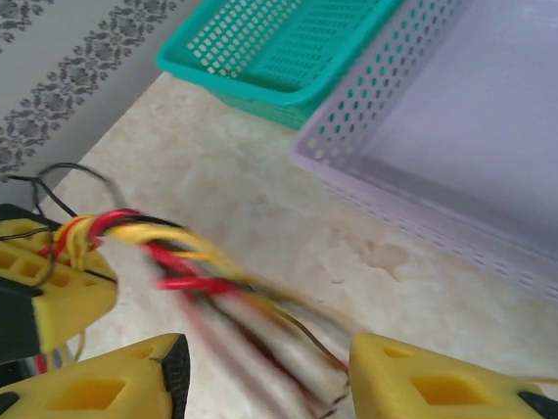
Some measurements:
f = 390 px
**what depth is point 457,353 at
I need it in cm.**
26.9cm

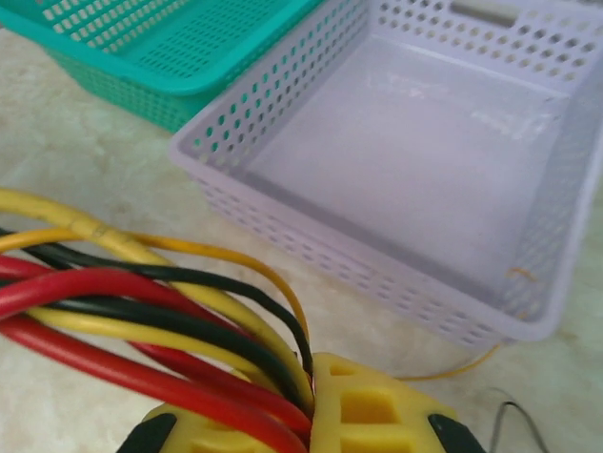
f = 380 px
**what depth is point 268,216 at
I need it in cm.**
25.0cm

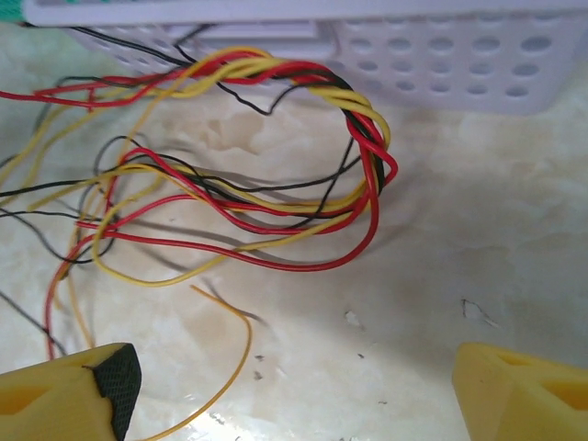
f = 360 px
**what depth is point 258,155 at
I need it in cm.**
20.9cm

